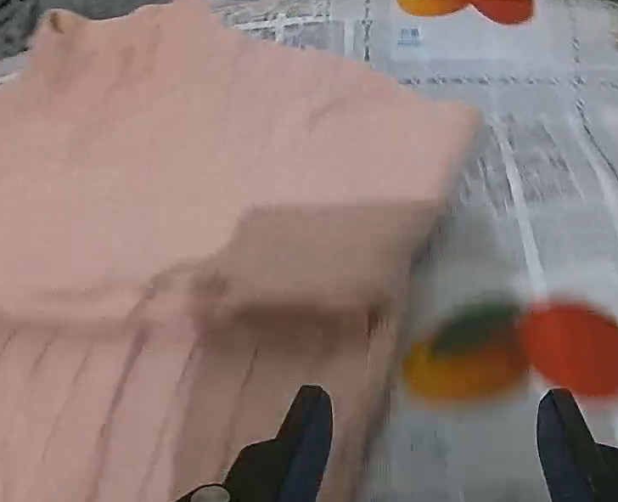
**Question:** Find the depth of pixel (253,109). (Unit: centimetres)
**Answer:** 26.8 cm

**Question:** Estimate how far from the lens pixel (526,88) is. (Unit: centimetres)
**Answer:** 26.3 cm

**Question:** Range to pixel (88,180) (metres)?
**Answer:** 0.260 m

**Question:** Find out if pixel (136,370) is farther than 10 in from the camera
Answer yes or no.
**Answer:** no

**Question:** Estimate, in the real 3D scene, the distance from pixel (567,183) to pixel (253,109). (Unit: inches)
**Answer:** 6.4 in

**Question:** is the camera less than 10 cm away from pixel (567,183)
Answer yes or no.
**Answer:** no

